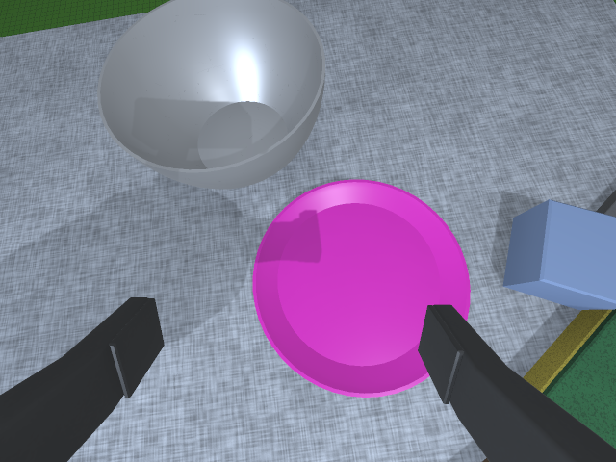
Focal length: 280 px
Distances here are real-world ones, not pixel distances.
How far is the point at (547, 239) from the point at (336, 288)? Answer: 6 in
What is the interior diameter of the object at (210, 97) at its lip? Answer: 6 in
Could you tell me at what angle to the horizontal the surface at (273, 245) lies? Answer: 28°
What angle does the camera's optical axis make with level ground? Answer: 73°
